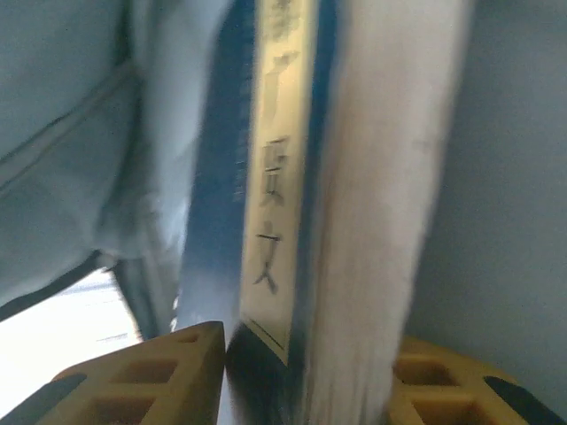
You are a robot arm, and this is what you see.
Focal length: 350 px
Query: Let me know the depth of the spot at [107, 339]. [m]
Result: Depth: 0.645 meters.
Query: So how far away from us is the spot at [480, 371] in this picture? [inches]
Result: 2.6 inches or so.
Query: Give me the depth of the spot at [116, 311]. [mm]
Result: I'd estimate 645 millimeters.
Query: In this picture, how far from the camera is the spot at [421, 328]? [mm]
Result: About 81 millimeters from the camera.
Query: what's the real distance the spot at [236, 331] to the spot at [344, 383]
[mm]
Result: My estimate is 38 millimeters.
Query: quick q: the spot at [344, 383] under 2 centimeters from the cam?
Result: No.
